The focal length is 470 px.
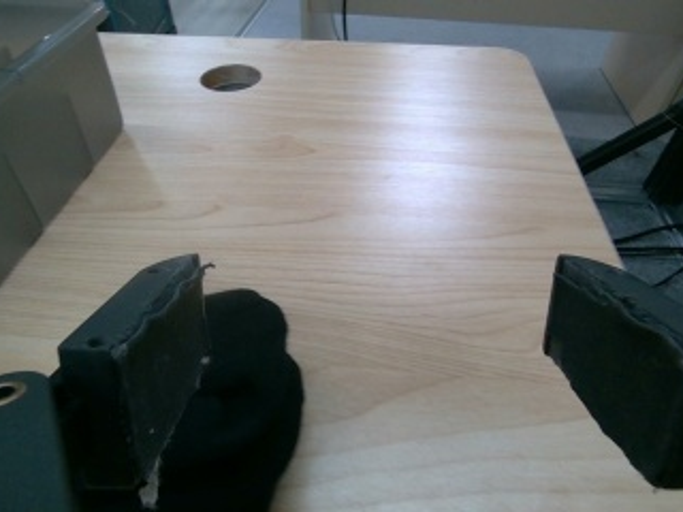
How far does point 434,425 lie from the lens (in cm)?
17.3

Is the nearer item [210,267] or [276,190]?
[210,267]

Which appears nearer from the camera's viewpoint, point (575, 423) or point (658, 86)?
point (575, 423)

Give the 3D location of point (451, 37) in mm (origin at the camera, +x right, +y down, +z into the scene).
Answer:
(510, -1016, 2146)

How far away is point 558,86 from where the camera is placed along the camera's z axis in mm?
1862

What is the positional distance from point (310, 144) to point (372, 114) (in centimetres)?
5.9

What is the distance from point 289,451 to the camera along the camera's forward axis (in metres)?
0.16

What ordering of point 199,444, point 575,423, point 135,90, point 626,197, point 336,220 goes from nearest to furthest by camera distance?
point 199,444, point 575,423, point 336,220, point 135,90, point 626,197

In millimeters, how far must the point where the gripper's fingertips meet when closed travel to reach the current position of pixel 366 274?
113

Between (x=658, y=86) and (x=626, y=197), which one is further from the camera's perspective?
(x=658, y=86)

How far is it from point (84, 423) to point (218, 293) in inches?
5.84

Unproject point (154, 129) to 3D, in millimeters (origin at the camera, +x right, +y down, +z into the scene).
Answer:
(-128, -87, 317)

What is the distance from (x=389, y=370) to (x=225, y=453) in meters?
0.07

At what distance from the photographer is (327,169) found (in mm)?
285

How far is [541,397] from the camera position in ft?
0.60

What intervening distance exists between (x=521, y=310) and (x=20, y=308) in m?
0.23

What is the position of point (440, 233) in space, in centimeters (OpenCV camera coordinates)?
(5.3, -1.2, 24.6)

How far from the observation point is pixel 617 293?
7.6cm

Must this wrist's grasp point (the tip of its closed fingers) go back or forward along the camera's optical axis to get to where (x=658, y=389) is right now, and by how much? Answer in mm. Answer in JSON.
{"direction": "back", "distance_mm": 47}

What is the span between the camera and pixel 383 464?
16.3 cm

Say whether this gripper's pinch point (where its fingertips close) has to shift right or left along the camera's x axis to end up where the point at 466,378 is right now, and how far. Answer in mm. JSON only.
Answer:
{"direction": "right", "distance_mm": 42}

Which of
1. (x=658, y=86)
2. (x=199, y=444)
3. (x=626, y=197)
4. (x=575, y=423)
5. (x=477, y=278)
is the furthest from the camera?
(x=658, y=86)

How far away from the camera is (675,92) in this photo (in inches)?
59.47

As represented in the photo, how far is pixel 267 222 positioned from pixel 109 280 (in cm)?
8.2

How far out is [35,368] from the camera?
18.7 centimetres

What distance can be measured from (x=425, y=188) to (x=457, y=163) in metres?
0.04

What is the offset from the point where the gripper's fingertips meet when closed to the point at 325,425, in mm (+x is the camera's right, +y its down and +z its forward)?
(-14, 57, 60)
